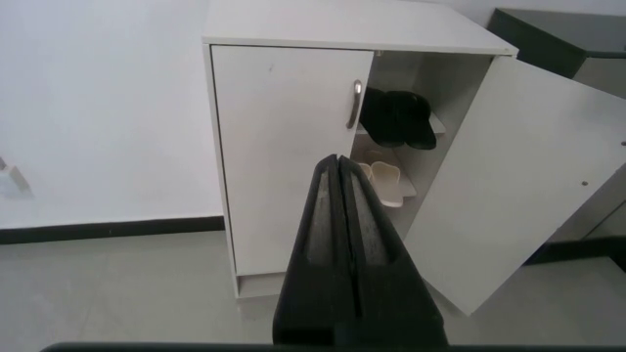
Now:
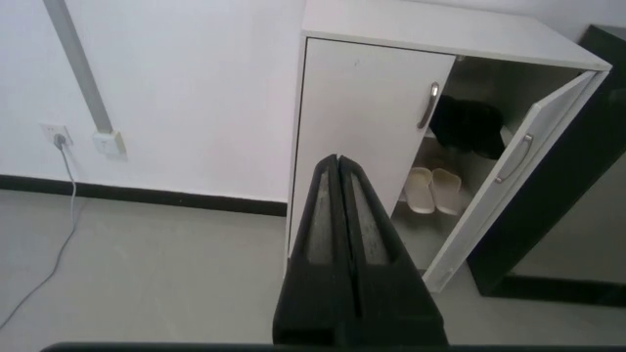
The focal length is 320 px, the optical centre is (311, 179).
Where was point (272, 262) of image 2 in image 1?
[221, 281]
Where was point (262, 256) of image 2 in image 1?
[209, 277]
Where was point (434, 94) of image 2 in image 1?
[358, 91]
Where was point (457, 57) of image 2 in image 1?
[375, 52]
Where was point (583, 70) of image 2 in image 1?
[494, 56]
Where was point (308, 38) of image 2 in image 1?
[212, 45]
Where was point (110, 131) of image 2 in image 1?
[2, 167]
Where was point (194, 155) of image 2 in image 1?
[114, 180]
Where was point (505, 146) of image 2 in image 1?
[435, 134]
